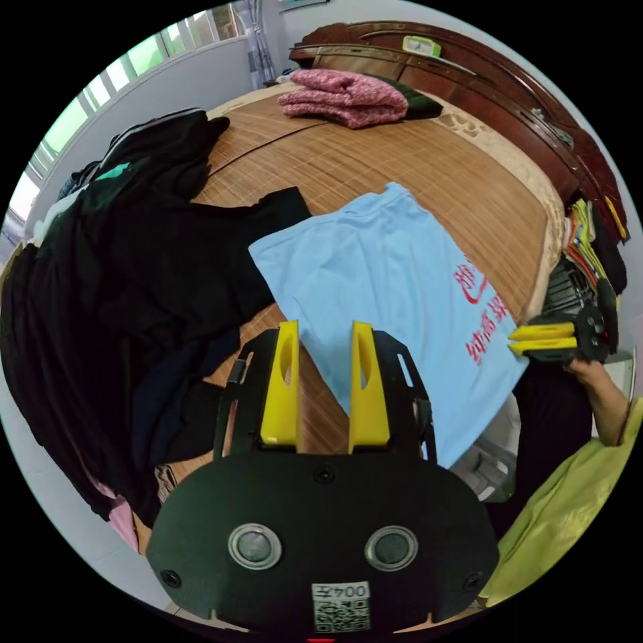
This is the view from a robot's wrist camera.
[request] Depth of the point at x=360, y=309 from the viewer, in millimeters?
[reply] 246
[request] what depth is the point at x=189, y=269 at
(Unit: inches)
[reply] 9.0
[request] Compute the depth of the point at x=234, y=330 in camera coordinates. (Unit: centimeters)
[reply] 25.8
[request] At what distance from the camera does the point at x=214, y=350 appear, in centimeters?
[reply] 25.3
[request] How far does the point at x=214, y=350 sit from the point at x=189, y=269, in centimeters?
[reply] 12.7
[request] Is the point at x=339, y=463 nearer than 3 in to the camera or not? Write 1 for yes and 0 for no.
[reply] 1
